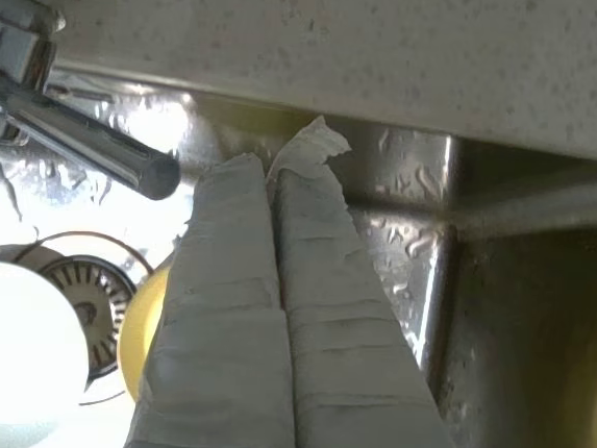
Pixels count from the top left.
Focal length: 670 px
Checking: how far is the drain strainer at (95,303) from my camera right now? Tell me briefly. Roughly 43.2 centimeters from the viewpoint.
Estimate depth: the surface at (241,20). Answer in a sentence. Its depth is about 24.4 centimeters.
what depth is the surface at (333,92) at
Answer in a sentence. I'd say 24.9 centimeters.
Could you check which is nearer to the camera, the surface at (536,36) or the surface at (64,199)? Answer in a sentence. I'd say the surface at (536,36).
